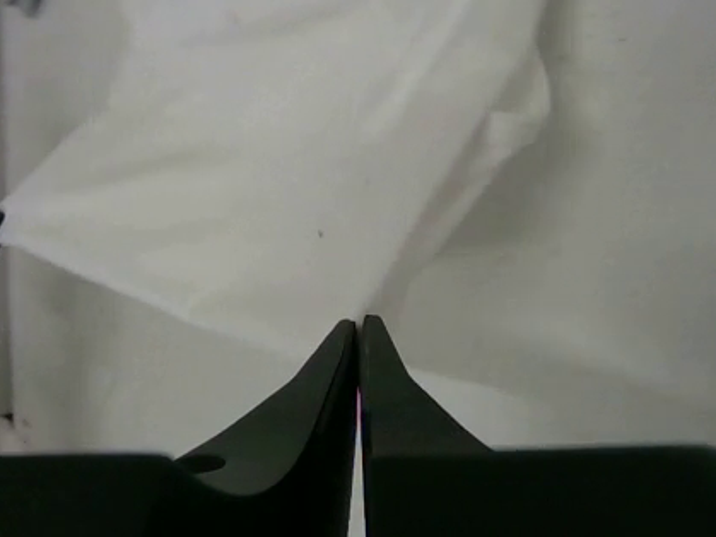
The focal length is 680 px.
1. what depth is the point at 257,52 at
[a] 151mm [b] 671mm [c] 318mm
[c] 318mm
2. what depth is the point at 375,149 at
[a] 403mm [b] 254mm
[b] 254mm
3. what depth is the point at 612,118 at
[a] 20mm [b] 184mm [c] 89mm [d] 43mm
[b] 184mm
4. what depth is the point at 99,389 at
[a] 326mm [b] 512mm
[b] 512mm
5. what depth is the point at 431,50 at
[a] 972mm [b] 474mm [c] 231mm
[c] 231mm
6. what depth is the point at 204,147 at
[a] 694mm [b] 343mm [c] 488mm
[b] 343mm
